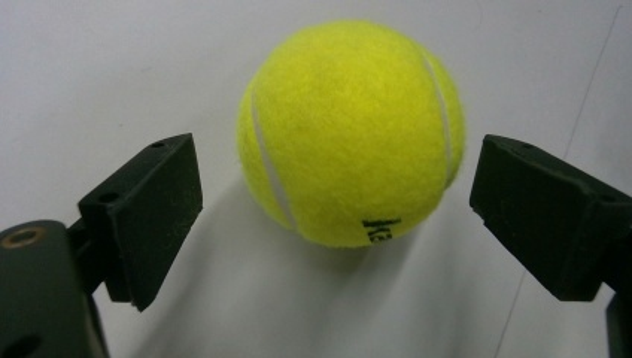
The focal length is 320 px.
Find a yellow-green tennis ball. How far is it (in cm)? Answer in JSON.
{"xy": [352, 129], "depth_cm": 7.1}
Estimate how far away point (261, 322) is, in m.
0.104
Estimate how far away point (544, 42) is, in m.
0.189
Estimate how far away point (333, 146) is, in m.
0.072
